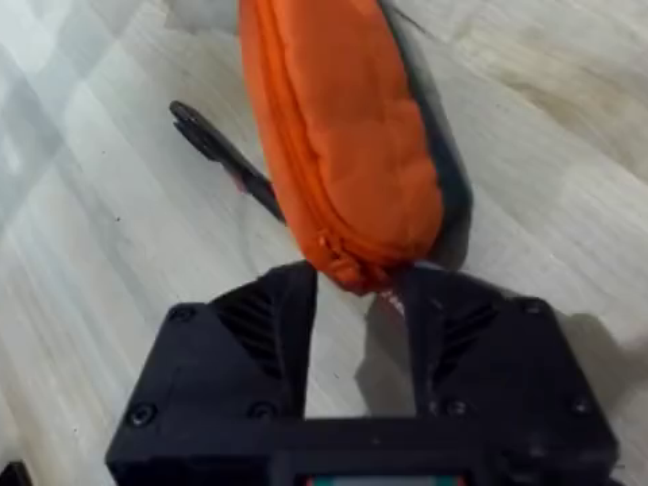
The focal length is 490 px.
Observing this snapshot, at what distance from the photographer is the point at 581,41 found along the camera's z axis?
219 mm

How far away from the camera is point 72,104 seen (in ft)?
1.362

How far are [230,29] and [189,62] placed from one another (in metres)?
0.039

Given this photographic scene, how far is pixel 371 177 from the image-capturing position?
191 millimetres

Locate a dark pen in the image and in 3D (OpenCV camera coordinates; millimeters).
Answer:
(212, 139), at (-71, -66, 320)

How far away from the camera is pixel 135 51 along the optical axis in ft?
1.256

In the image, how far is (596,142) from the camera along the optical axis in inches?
8.26

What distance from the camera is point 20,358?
403mm

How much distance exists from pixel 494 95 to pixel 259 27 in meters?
0.118

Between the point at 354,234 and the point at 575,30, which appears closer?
the point at 354,234

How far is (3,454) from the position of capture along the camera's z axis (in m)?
0.398

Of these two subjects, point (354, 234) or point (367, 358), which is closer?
point (354, 234)

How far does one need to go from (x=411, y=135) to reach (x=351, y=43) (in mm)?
46

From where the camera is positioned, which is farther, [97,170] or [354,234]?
[97,170]

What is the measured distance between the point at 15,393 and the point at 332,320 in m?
0.289

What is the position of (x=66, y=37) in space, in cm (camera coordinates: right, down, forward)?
(-21.9, -17.6, 43.4)

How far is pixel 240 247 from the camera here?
30.4cm

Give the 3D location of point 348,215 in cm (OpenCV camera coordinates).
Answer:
(0.9, -1.0, 18.4)
